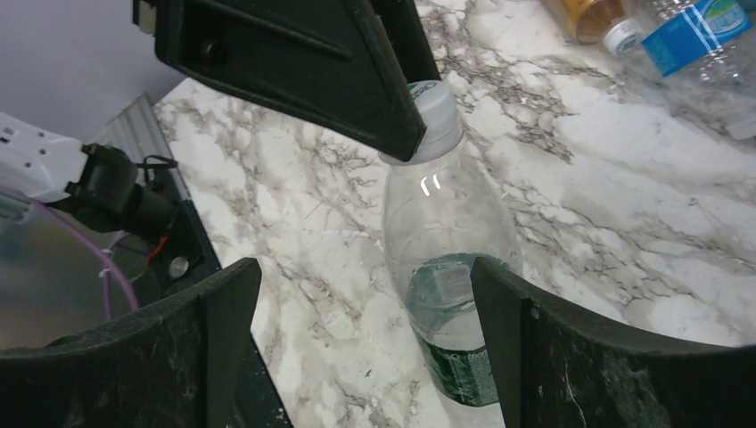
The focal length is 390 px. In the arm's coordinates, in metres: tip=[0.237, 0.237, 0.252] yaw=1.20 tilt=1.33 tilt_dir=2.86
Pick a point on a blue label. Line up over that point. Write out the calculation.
Blue label: pixel (712, 21)
Going straight down, the gripper lands at: (460, 339)
Error right in the image ≈ 0.231 m
Error up in the image ≈ 0.214 m
Image right, in the arm's axes = (cos(yaw), sin(yaw)) = (cos(1.20), sin(1.20)) = (0.362, 0.932)
Image up, in the arm's axes = (-sin(yaw), cos(yaw)) = (-0.932, 0.362)
Move = error right · image right + error up · image up = 0.231 · (0.362, 0.932) + 0.214 · (-0.932, 0.362) = (-0.116, 0.293) m
Goal = tip + move = (0.237, 0.237) + (-0.116, 0.293) = (0.121, 0.530) m
Distance to move = √((-0.116)² + 0.293²) = 0.315 m
Lined up before moving (within 0.02 m)? 0.315 ≥ 0.02, so no
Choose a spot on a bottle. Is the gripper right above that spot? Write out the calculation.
Bottle: pixel (447, 220)
Going straight down, the gripper lands at: (460, 339)
Error right in the image ≈ 0.034 m (as if seen from straight overhead; perspective puts the point's pixel left of the landing spot)
Error up in the image ≈ 0.014 m
Image right, in the arm's axes = (cos(yaw), sin(yaw)) = (cos(1.20), sin(1.20)) = (0.362, 0.932)
Image up, in the arm's axes = (-sin(yaw), cos(yaw)) = (-0.932, 0.362)
Move = error right · image right + error up · image up = 0.034 · (0.362, 0.932) + 0.014 · (-0.932, 0.362) = (-0.001, 0.037) m
Goal = tip + move = (0.237, 0.237) + (-0.001, 0.037) = (0.236, 0.274) m
Distance to move = √((-0.001)² + 0.037²) = 0.037 m
Lined up (within 0.02 m)? 0.037 ≥ 0.02, so no
